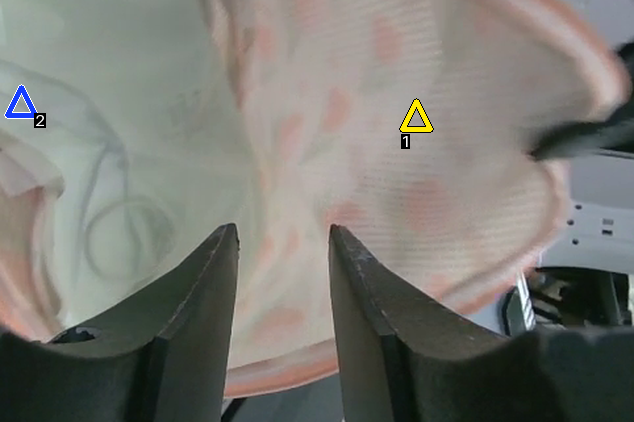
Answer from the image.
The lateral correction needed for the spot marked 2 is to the left.
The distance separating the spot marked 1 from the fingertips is 7.9 centimetres.
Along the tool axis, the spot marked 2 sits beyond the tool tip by 12.6 centimetres.
